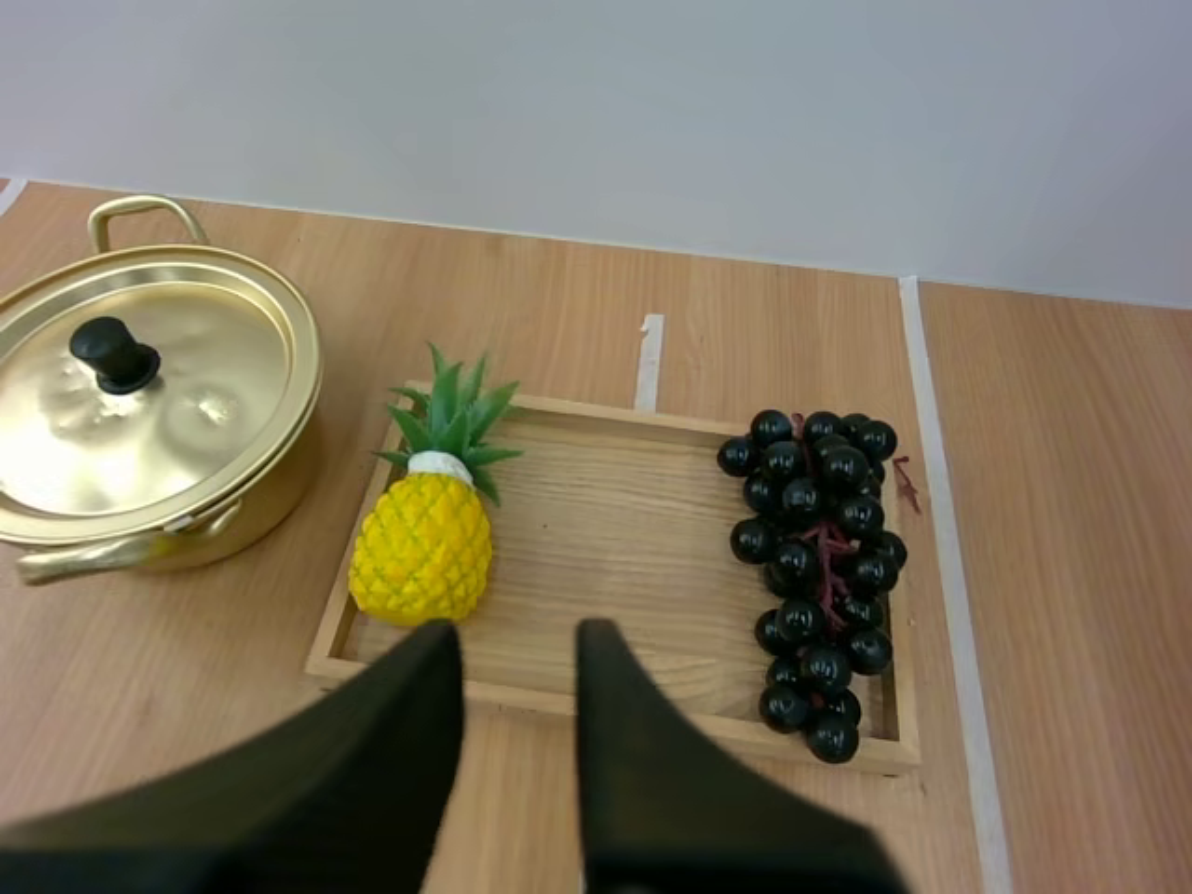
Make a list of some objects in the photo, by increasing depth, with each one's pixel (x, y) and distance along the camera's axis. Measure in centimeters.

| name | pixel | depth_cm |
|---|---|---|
| yellow toy pineapple | [423, 552] | 29.4 |
| gold metal pot | [157, 405] | 31.7 |
| black grape bunch | [816, 535] | 33.1 |
| wooden tray | [623, 516] | 36.9 |

